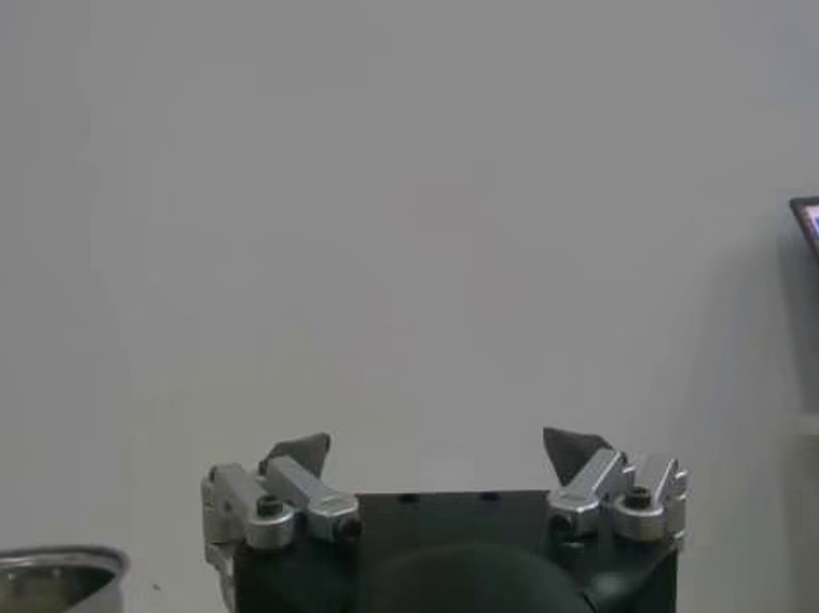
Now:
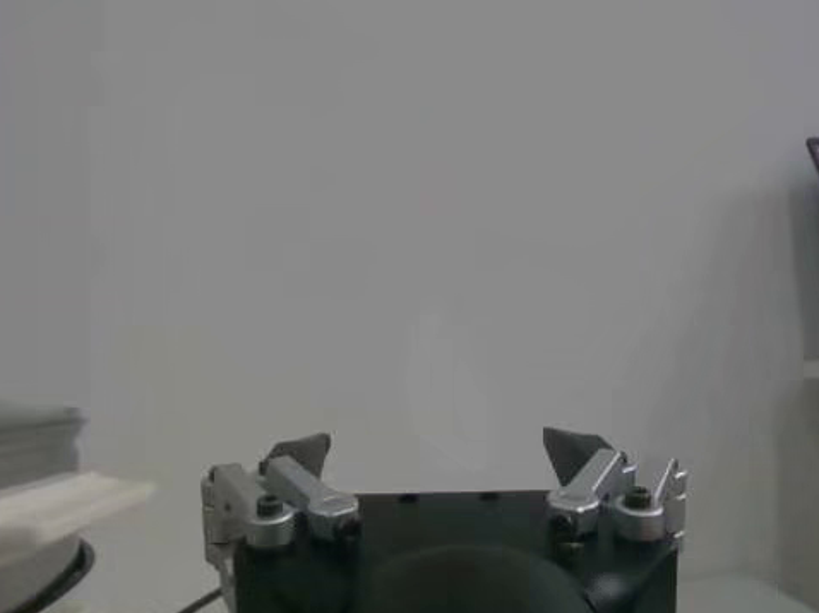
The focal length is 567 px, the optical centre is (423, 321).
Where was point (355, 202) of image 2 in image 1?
[358, 286]
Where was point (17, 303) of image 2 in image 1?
[38, 402]
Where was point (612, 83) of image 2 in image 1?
[599, 155]
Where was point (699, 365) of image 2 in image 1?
[701, 425]
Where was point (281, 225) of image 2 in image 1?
[289, 312]
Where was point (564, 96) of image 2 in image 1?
[554, 172]
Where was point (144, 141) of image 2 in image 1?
[154, 238]
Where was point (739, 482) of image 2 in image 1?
[747, 538]
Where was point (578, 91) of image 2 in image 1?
[567, 166]
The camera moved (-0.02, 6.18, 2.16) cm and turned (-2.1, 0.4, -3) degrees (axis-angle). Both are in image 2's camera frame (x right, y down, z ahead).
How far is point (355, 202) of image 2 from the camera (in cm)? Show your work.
Match in image 1: (358, 286)
Lens distortion: small
With the camera's turn undone = (358, 286) rotated by (2.1, -0.4, 3) degrees = (356, 262)
Disparity in y = 262 - 202 = 60 px
Pixels from centre = 262 - 321 = -59 px
Depth = (focal length * move down - pixels from centre * move ahead) / disparity = (567 * 6.18 - (-59) * 2.16) / 60 = (3504.06 - (-127.44)) / 60 = 3631.5 / 60 = 60.5 cm
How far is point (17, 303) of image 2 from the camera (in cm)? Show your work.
Match in image 1: (38, 402)
Lens distortion: small
With the camera's turn undone = (38, 402) rotated by (2.1, -0.4, 3) degrees = (31, 361)
Disparity in y = 361 - 303 = 58 px
Pixels from centre = 361 - 321 = 40 px
Depth = (focal length * move down - pixels from centre * move ahead) / disparity = (567 * 6.18 - 40 * 2.16) / 58 = (3504.06 - 86.4) / 58 = 3417.66 / 58 = 58.9 cm
